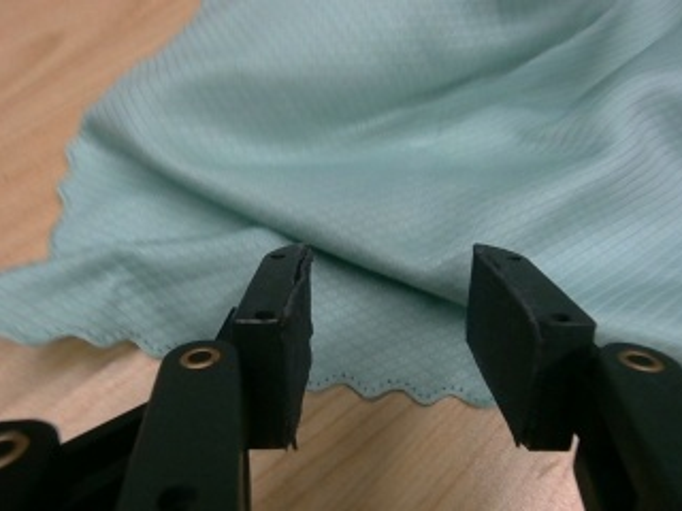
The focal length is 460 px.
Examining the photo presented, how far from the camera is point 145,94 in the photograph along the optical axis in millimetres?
122

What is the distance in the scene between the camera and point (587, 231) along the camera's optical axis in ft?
0.385

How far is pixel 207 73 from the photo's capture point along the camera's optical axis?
0.124 meters

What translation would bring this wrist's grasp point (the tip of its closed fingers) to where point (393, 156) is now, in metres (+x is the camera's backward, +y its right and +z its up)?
(-0.022, 0.005, 0.037)

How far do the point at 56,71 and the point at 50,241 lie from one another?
0.072m

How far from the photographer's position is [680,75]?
5.71 inches

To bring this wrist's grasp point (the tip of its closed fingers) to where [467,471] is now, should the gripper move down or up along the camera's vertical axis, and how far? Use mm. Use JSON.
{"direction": "down", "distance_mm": 43}

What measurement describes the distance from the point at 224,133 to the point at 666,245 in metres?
0.120

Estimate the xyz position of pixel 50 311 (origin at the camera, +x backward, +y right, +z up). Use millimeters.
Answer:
(-97, -61, -12)

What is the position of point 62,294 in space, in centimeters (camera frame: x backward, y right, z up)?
(-9.9, -5.9, -0.8)

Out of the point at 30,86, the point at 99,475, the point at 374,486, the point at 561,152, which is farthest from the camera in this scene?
the point at 30,86

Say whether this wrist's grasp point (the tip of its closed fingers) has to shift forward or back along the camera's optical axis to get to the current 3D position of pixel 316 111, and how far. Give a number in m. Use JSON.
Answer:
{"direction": "forward", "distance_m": 0.020}

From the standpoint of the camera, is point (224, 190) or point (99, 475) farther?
point (224, 190)

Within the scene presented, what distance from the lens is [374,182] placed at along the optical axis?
12.3 centimetres

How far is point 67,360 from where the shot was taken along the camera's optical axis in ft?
0.391

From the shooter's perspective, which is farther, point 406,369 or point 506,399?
point 406,369

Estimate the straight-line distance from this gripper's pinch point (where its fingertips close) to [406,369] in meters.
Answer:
0.023

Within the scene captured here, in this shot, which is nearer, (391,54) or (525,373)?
(525,373)

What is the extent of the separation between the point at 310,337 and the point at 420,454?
41 mm

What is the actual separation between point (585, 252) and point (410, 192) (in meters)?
0.046

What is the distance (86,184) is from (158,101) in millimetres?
32

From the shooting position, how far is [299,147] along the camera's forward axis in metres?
0.135

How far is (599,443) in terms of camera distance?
0.213ft

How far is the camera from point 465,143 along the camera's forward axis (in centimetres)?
14.6

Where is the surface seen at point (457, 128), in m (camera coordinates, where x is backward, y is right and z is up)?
(-0.148, 0.037, 0.041)

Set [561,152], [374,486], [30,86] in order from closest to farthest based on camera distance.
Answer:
[374,486] → [561,152] → [30,86]

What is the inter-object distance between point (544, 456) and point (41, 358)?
0.128 m
